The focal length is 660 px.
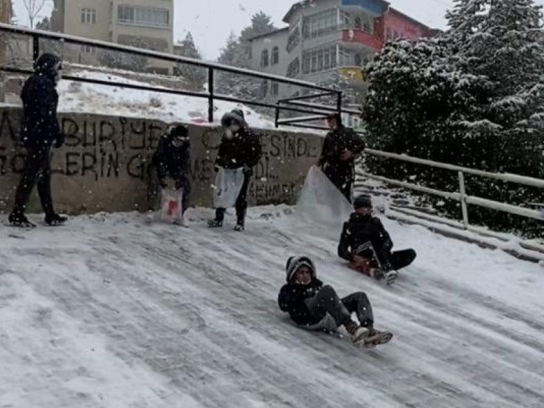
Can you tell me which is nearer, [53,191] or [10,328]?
[10,328]

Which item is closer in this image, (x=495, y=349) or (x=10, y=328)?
(x=10, y=328)

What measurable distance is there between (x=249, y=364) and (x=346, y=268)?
3205 millimetres

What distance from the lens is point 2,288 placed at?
5.16 metres

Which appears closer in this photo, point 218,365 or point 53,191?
point 218,365

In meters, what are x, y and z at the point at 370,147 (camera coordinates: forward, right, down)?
(14.52, 2.17, -1.23)

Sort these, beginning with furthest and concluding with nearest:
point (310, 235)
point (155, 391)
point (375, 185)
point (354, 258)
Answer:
point (375, 185) → point (310, 235) → point (354, 258) → point (155, 391)

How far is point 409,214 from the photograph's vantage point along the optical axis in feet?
36.1

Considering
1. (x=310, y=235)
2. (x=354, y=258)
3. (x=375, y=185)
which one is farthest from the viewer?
(x=375, y=185)

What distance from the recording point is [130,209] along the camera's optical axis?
874 cm

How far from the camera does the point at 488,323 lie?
6167 mm

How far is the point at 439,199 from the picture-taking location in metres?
13.2

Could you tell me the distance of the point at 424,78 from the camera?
1377cm

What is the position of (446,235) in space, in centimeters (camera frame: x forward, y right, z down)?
(991, 261, 47)

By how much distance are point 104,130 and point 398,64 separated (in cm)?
776

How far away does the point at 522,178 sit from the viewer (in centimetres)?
952

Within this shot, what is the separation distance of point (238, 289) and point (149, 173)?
10.9ft

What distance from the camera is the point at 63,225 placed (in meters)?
7.57

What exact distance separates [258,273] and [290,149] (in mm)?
4397

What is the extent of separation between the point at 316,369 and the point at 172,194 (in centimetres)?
434

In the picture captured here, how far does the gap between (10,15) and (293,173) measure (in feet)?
81.6

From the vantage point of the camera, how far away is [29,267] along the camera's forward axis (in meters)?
5.76

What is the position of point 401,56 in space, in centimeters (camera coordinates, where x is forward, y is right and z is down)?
(1422, 279, -317)
